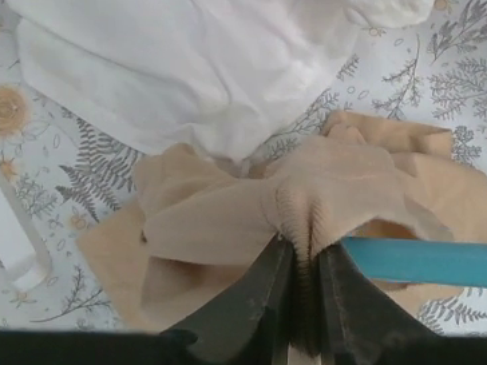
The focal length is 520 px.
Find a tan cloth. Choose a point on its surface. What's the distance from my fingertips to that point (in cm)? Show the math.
Where the fingertips would meet: at (299, 238), depth ≈ 14.9 cm
Tan cloth: at (435, 198), depth ≈ 42.0 cm
Forward = object depth − fingertip depth = 42.0 − 14.9 = 27.1 cm
Right of the fingertips ≈ 10.3 cm
Down from the fingertips ≈ 0.2 cm
Distance = √(forward² + right² + down²) = √(27.1² + 10.3² + 0.2²) = 29.0 cm
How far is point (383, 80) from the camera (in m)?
0.45
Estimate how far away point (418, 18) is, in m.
0.30
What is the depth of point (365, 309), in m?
0.09
